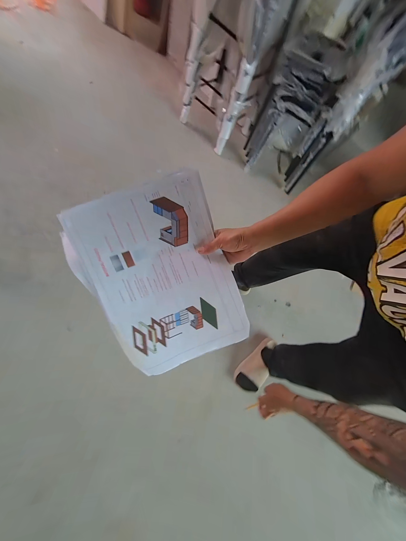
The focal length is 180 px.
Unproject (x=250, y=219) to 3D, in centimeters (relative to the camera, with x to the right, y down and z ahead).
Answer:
(40.8, -43.9, 153.6)

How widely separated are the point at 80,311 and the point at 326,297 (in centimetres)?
121.9

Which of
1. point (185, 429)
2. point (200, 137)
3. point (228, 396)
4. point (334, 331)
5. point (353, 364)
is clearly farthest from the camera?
point (200, 137)

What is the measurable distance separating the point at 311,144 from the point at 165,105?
1423mm

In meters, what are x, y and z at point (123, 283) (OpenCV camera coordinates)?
(-0.185, 0.031, 0.417)

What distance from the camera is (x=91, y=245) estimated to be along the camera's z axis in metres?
0.394

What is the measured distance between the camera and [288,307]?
107.3 centimetres

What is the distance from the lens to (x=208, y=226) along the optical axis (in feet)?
1.380

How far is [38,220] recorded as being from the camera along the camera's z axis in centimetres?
90.9

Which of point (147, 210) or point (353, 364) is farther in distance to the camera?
point (353, 364)

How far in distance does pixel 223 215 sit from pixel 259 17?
99.7 centimetres

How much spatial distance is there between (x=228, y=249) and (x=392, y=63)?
1204mm

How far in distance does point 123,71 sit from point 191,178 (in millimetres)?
1852

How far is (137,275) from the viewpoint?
1.386 ft

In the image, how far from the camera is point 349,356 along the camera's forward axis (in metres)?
0.542

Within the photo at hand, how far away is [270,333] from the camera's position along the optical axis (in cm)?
104.2

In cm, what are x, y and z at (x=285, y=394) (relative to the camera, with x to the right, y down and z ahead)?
(23.8, 35.7, 51.6)

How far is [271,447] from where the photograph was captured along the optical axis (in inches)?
25.38

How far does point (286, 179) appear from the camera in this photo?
1337mm

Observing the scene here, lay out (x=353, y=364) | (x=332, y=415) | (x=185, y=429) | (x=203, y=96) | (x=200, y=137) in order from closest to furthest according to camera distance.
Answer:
1. (x=332, y=415)
2. (x=353, y=364)
3. (x=185, y=429)
4. (x=203, y=96)
5. (x=200, y=137)

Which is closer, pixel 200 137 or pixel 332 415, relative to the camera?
pixel 332 415

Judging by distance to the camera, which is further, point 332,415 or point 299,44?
point 299,44

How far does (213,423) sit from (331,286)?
90.9 centimetres
